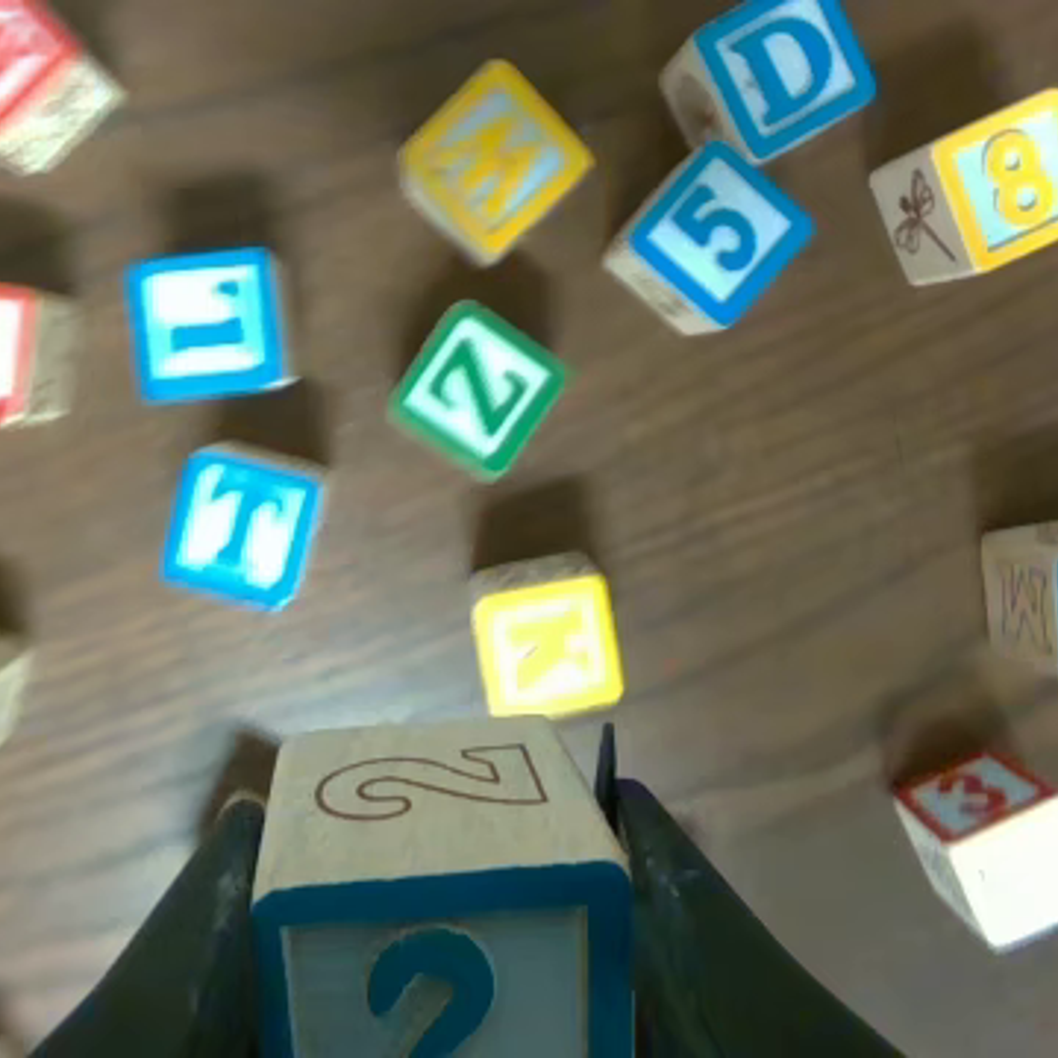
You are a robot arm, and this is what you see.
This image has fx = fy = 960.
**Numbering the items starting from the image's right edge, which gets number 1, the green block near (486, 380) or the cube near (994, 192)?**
the cube

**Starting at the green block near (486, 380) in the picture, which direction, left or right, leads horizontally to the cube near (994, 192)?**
right

